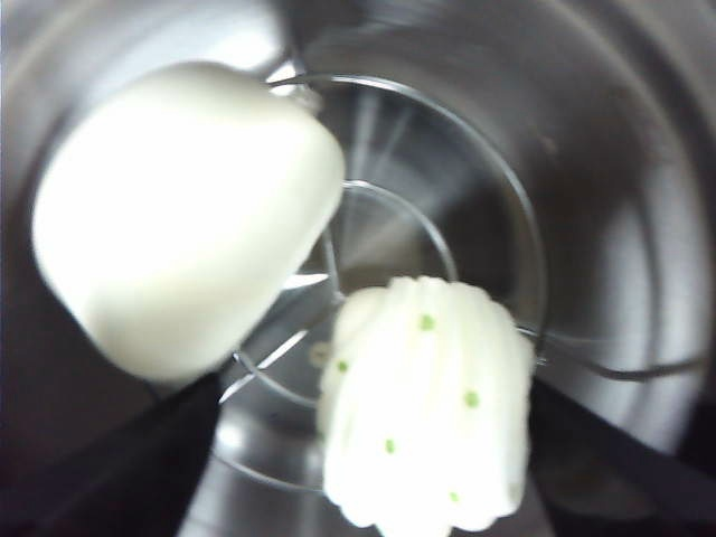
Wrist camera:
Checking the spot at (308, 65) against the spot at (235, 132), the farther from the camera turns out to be the spot at (308, 65).
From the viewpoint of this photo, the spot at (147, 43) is 5.0 inches away.
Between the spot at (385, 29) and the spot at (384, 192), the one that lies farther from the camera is the spot at (384, 192).
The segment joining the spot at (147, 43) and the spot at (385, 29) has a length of 2.3 inches.
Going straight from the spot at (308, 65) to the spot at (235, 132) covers 1.8 inches.
